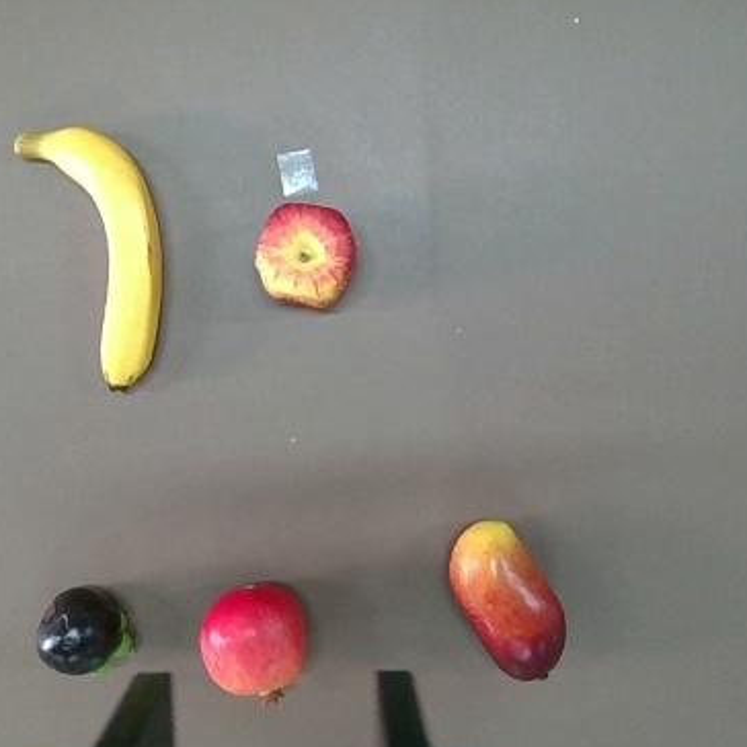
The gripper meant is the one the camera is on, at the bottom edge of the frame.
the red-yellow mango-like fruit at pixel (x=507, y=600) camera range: 545 mm.
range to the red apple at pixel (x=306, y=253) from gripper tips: 392 mm.
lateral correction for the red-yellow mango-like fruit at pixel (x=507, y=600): Right.
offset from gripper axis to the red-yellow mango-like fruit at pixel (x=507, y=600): Right: 135 mm, down: 98 mm.
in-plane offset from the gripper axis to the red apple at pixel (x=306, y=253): Left: 2 mm, up: 136 mm.
